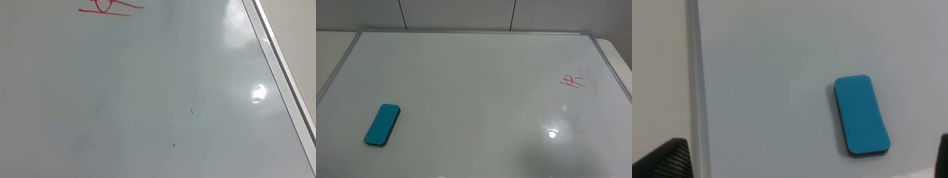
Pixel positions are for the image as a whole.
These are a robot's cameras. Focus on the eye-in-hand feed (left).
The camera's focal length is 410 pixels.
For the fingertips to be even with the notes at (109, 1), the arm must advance 38 cm.
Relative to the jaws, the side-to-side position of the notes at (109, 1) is 5 cm left.
